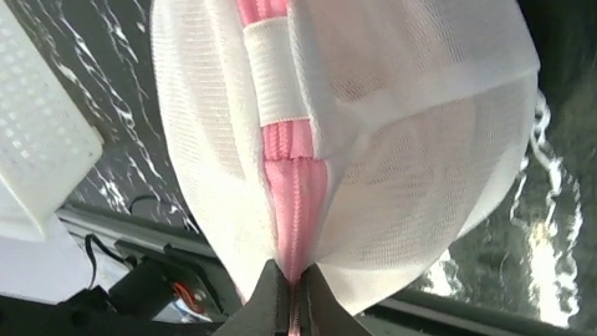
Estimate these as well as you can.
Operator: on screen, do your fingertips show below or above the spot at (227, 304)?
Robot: Above.
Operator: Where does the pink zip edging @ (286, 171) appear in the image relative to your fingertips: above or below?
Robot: Above.
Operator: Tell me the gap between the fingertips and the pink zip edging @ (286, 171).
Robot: Roughly 1.6 in.
